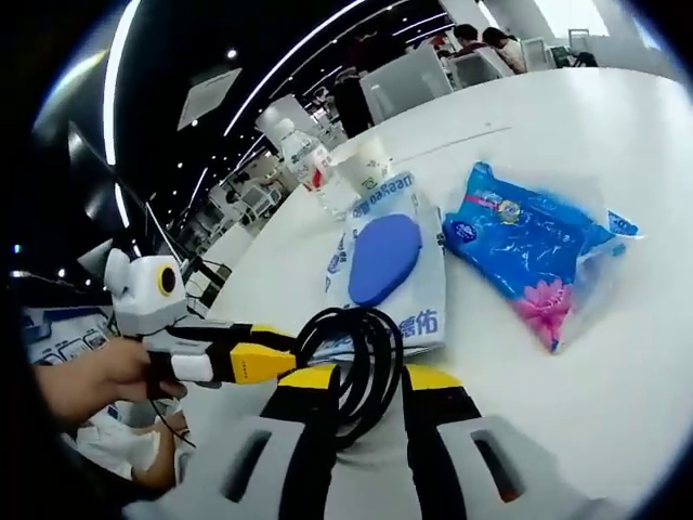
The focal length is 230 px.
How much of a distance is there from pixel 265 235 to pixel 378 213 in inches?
18.72

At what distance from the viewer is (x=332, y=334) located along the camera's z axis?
0.544 feet

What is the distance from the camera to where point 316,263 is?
0.312 meters

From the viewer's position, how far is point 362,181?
28.4 cm

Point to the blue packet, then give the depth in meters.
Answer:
[536, 244], 0.119 meters

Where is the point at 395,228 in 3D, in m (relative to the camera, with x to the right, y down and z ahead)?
(0.030, -0.037, 0.229)

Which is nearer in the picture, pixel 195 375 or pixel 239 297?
pixel 195 375

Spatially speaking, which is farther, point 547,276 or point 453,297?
point 453,297

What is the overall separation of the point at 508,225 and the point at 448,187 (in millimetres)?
126

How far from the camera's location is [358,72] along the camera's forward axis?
166.5cm

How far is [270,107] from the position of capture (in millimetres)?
4316

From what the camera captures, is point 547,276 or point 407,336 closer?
point 547,276

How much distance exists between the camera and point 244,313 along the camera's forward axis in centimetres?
35.7

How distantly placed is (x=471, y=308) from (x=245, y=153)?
6.296m

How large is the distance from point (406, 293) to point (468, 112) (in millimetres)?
487

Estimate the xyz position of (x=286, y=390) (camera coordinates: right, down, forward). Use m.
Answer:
(-0.032, 0.051, 0.078)

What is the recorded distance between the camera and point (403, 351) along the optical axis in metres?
0.135

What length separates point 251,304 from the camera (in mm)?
360

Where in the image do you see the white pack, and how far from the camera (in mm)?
[427, 284], 166 mm

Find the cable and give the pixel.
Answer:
[344, 319]
